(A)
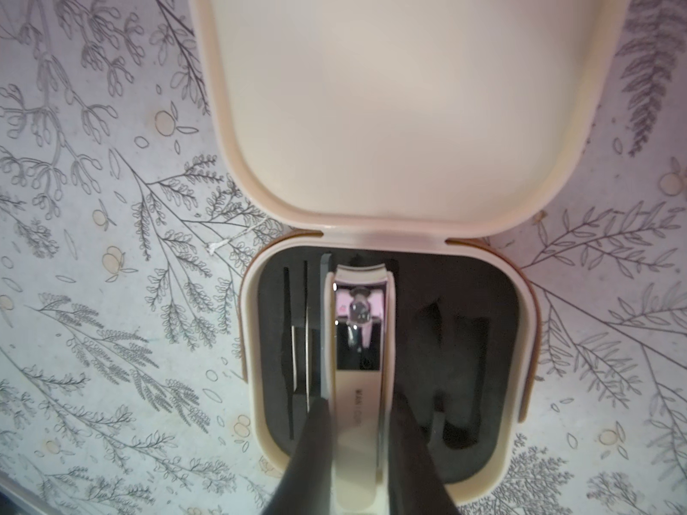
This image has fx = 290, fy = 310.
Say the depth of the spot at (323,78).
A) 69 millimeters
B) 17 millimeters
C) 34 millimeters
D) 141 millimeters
A) 69 millimeters
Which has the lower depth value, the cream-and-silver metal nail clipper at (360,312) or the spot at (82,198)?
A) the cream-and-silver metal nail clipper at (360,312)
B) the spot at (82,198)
A) the cream-and-silver metal nail clipper at (360,312)
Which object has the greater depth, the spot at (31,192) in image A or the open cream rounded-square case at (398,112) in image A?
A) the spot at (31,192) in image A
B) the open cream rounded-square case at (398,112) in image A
A) the spot at (31,192) in image A
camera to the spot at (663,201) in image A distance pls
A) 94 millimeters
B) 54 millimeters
A) 94 millimeters
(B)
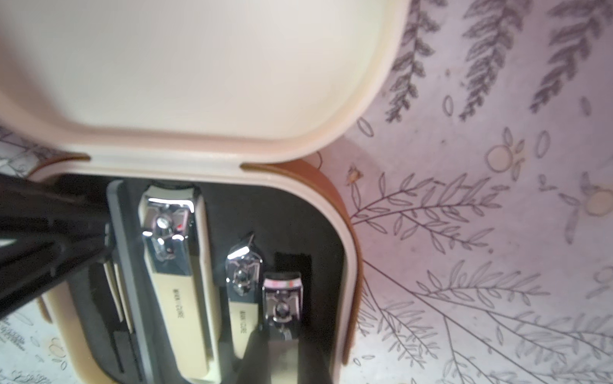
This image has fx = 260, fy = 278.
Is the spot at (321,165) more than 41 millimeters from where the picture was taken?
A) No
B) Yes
B) Yes
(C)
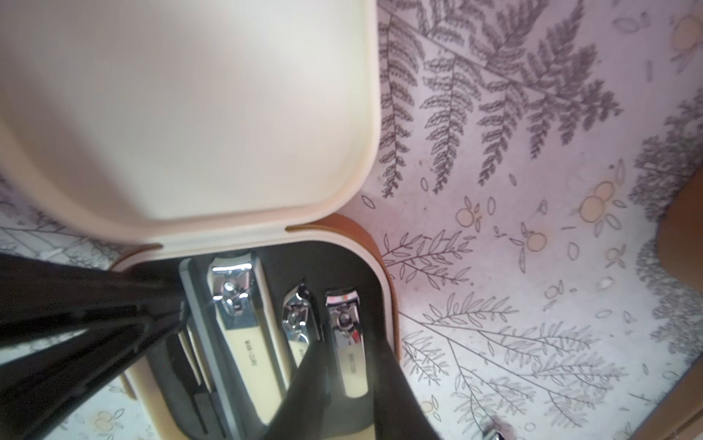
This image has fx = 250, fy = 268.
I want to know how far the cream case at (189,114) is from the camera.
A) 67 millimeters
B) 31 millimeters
A) 67 millimeters
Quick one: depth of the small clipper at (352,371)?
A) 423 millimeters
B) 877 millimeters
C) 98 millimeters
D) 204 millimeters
C) 98 millimeters
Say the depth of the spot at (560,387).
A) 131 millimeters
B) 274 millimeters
A) 131 millimeters
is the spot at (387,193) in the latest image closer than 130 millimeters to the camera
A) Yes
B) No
A) Yes
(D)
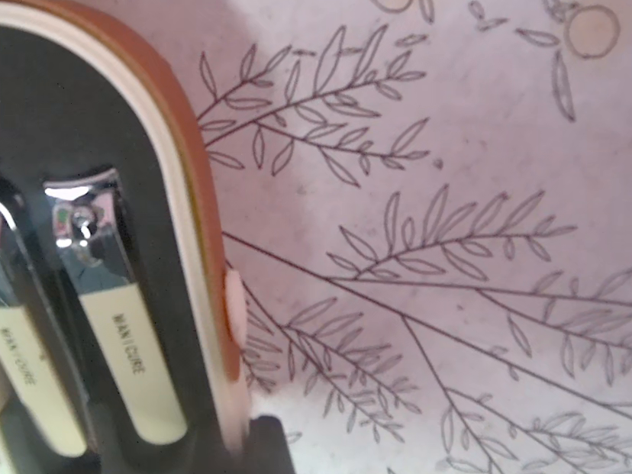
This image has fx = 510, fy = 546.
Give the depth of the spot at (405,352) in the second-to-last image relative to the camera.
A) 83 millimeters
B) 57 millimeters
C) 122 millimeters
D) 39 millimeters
C) 122 millimeters
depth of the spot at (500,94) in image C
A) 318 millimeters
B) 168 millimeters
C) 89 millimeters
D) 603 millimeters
C) 89 millimeters
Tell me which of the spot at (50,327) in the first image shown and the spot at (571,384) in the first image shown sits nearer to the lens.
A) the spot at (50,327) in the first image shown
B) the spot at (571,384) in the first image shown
B) the spot at (571,384) in the first image shown
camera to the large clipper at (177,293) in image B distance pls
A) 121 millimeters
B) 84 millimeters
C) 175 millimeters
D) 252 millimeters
B) 84 millimeters
